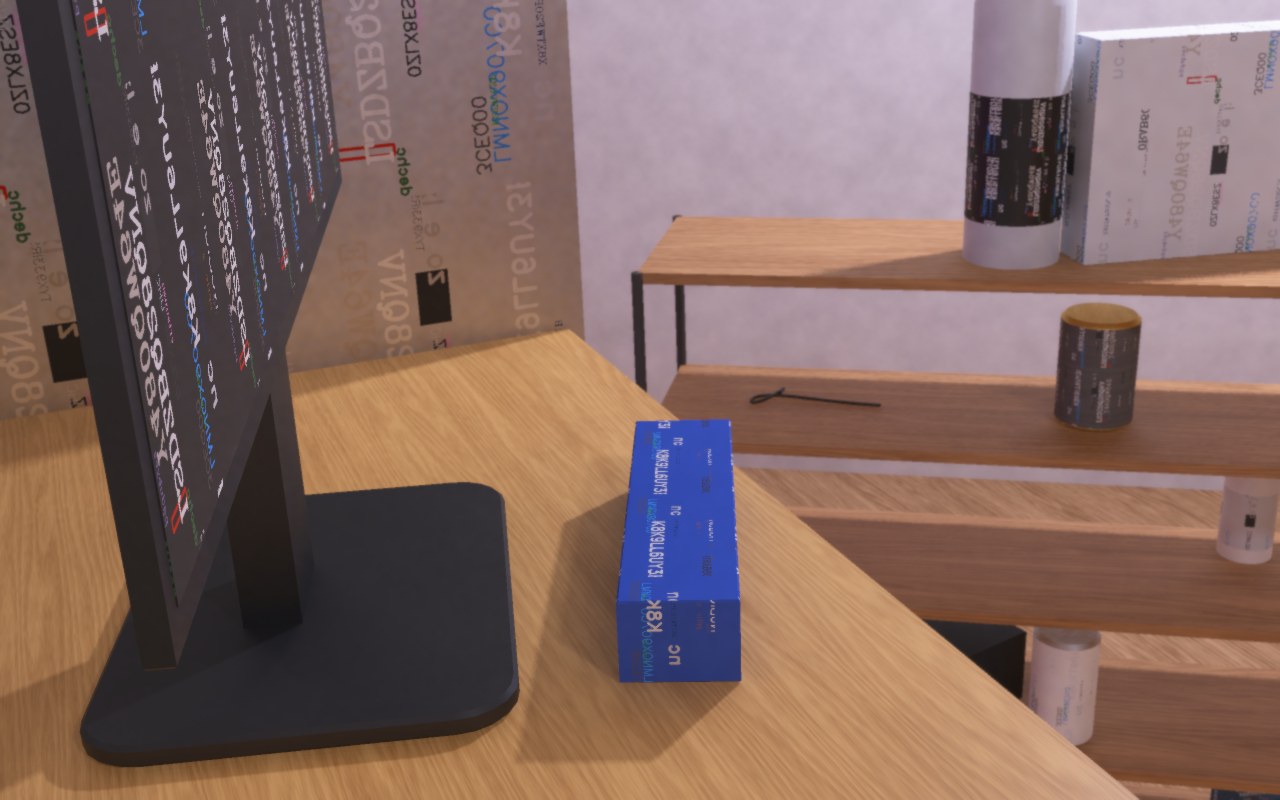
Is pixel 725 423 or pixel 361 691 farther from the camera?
pixel 725 423

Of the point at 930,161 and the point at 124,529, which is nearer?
the point at 124,529

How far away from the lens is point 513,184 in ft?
3.146

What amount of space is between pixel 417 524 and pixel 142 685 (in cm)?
16.6

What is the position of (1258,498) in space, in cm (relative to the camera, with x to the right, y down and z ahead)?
(62.4, 9.9, 143.5)

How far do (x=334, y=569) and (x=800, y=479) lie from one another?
2.328 m

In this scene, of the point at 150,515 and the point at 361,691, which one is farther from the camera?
the point at 361,691

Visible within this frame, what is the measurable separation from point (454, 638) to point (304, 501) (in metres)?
0.106

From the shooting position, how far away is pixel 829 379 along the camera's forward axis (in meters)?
1.529

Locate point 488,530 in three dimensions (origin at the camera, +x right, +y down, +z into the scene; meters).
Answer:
(-0.074, 0.063, 0.690)

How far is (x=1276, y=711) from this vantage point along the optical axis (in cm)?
150.8

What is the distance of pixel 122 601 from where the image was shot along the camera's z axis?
65.8cm

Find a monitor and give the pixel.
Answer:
(183,386)

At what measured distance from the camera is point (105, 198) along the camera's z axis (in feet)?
1.010

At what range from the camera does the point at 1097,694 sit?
1.550 metres

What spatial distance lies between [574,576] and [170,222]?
335 millimetres

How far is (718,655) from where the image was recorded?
571mm

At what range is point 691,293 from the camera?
9.468 feet
